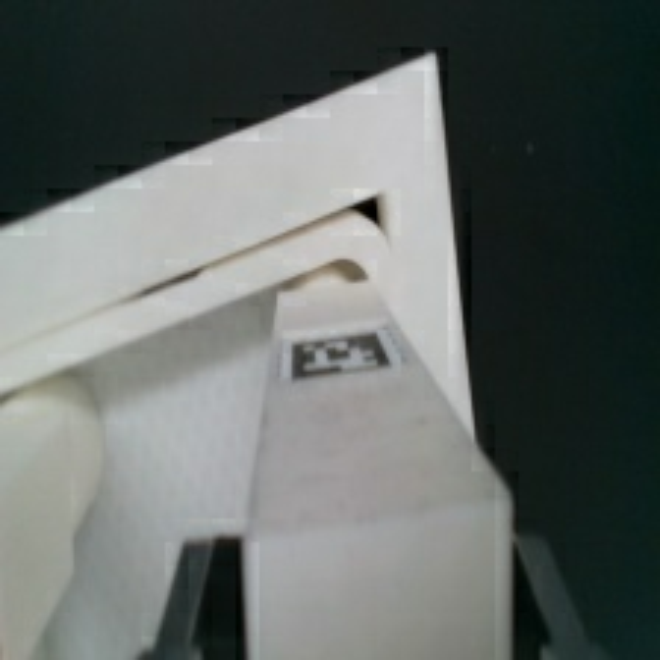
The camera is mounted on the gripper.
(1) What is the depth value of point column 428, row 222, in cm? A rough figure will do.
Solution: 15
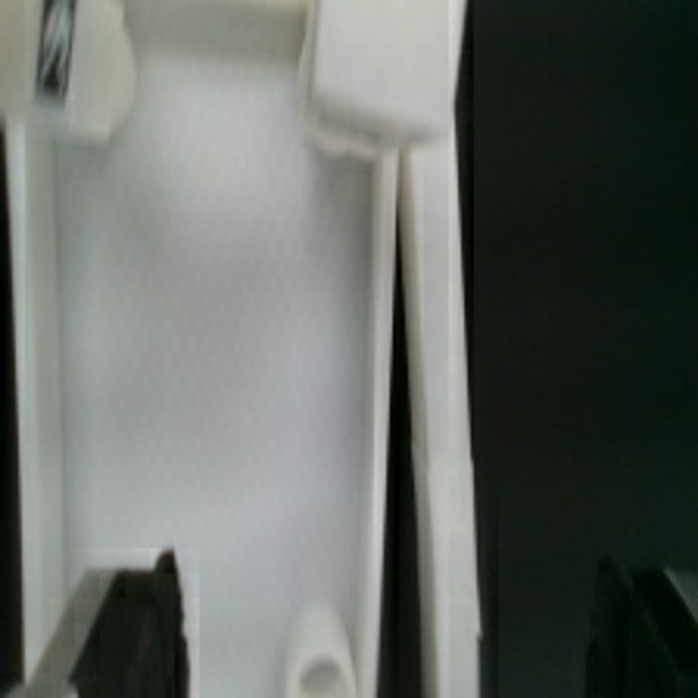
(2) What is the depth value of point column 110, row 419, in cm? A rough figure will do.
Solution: 23
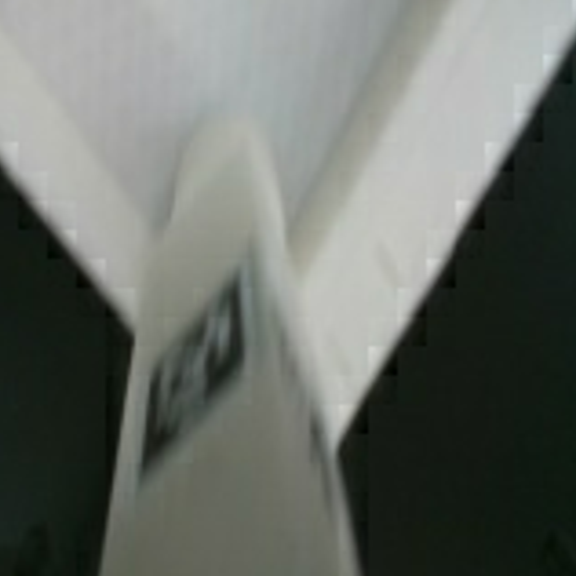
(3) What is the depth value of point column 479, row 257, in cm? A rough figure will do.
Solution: 20
